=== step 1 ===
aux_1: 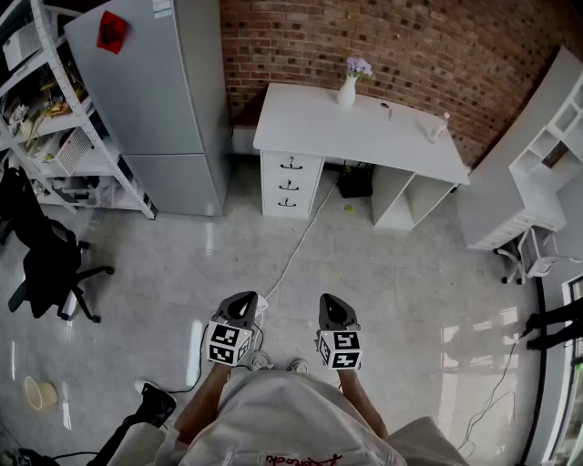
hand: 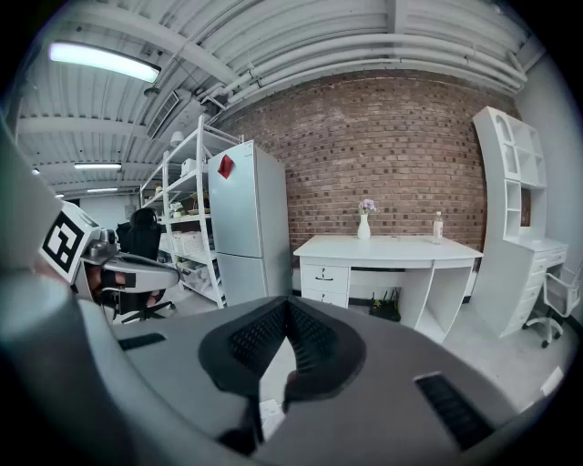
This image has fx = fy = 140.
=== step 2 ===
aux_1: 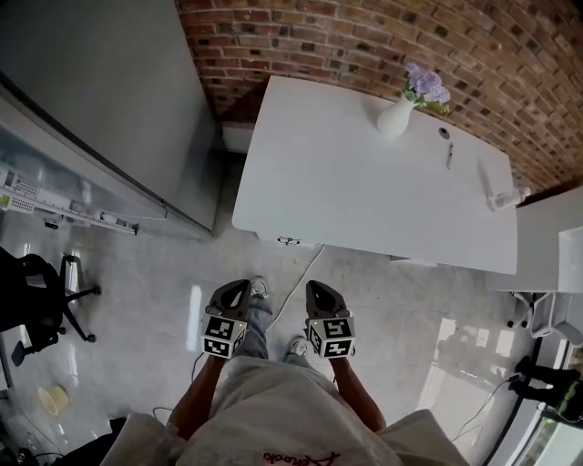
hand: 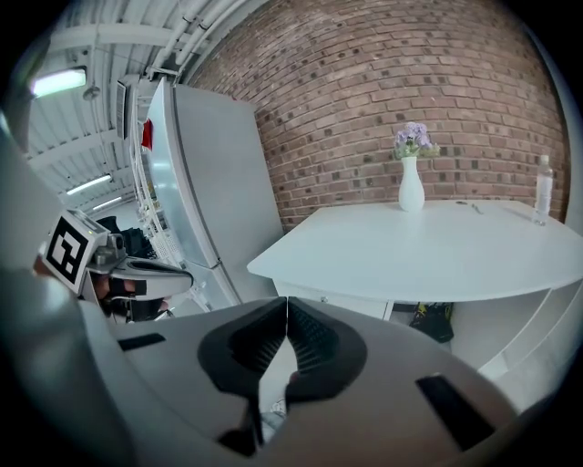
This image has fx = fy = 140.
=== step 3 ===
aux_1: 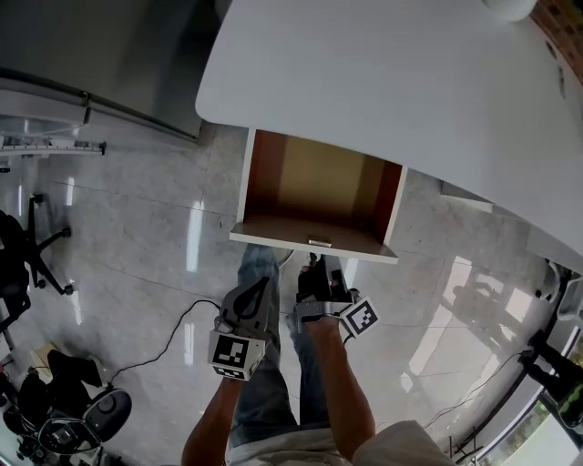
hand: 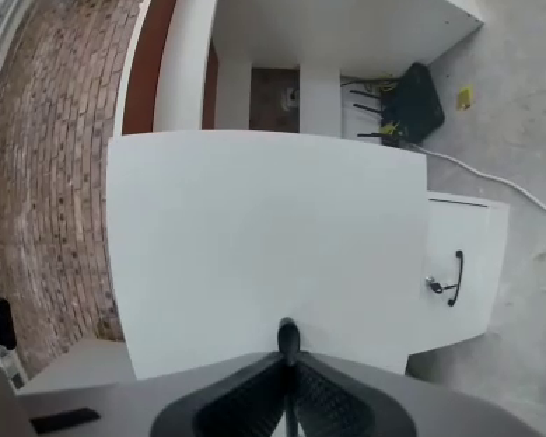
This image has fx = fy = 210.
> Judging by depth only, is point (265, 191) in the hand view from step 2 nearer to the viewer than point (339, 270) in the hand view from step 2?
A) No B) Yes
A
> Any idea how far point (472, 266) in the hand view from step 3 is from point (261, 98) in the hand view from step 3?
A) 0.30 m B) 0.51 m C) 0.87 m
C
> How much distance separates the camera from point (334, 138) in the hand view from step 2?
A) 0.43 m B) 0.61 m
B
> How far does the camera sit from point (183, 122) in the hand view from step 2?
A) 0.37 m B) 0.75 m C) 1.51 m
A
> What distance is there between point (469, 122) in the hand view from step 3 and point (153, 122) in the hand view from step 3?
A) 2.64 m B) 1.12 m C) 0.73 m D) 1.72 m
C
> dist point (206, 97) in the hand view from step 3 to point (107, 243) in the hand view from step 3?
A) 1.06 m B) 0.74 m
B
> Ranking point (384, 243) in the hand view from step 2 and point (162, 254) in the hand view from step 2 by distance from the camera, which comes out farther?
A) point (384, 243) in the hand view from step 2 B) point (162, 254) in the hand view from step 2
B
